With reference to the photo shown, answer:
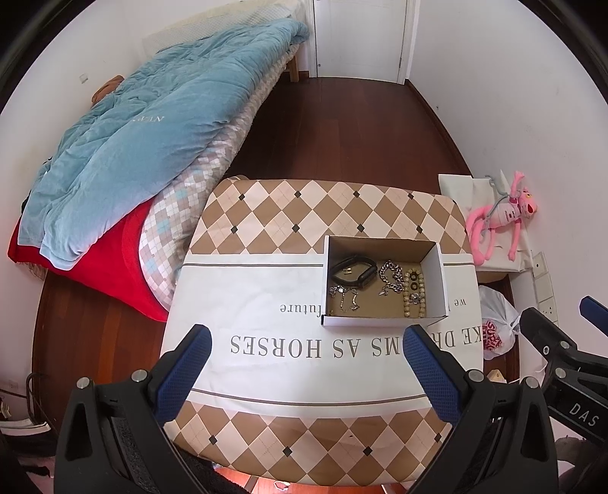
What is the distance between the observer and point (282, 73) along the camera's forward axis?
171.0 cm

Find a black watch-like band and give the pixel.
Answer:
[352,272]

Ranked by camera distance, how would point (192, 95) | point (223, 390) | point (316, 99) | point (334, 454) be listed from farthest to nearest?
point (316, 99), point (192, 95), point (223, 390), point (334, 454)

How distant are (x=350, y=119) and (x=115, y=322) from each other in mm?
1826

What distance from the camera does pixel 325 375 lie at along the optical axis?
12.44 inches

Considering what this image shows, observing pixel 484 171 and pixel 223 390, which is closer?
pixel 223 390

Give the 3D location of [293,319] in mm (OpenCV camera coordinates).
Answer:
(-18, 96, 358)

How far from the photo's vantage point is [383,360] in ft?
1.049

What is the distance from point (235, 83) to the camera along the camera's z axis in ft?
1.824

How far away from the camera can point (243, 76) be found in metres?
0.588

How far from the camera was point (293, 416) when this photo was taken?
289mm

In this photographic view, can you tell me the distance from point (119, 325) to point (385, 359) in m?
1.111

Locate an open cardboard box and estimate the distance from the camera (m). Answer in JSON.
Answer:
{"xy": [437, 266], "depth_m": 0.319}

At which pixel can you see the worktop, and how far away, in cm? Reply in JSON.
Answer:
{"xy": [266, 289], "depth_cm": 38.4}

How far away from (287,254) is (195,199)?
0.278 metres

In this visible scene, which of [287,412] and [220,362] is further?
[220,362]

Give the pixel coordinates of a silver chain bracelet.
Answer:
(391, 276)

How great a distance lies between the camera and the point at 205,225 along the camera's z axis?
45.1 cm

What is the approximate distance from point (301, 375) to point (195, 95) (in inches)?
27.11

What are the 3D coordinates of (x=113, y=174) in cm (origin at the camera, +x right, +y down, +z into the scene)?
(-40.8, -17.8, 34.7)

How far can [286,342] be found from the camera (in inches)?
13.47
